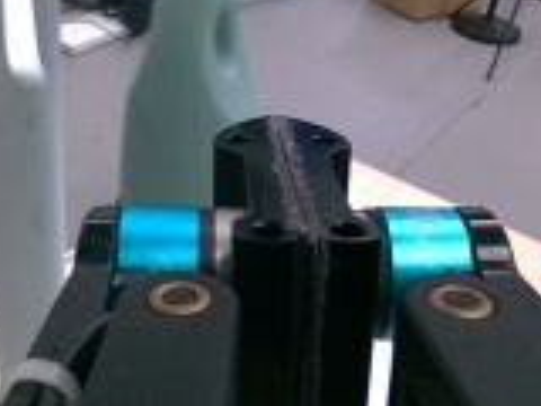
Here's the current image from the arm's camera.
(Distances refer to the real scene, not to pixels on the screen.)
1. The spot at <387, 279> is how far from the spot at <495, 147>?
Somewhere around 2.28 meters.
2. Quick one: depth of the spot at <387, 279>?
Approximately 0.09 meters.
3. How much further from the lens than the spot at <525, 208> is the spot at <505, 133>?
That's about 0.33 meters.
